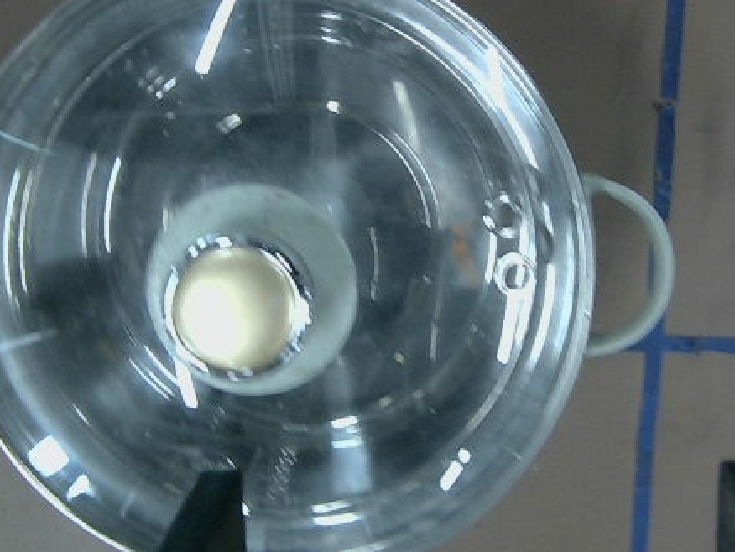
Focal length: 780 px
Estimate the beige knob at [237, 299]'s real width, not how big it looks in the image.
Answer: about 3.7 centimeters
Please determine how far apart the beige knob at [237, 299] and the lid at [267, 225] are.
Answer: about 3.0 centimeters
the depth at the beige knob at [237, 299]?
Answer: about 23.3 centimeters
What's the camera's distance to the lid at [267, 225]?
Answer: about 25.3 centimeters
